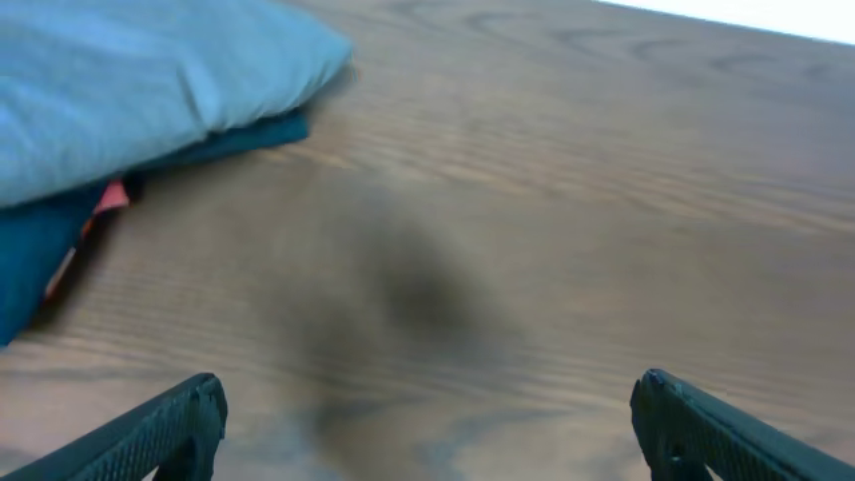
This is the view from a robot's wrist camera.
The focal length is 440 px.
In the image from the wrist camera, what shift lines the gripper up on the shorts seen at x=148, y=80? Left: 16.6 centimetres, up: 4.6 centimetres.
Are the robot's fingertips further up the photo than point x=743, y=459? Yes.
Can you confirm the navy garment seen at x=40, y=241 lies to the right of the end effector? No.
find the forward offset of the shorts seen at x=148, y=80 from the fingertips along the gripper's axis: 19.8 centimetres.
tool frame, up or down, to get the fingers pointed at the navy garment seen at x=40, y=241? Down.
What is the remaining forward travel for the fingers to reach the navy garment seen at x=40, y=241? 15.2 centimetres.
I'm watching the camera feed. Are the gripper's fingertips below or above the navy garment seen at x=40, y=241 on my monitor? Below.
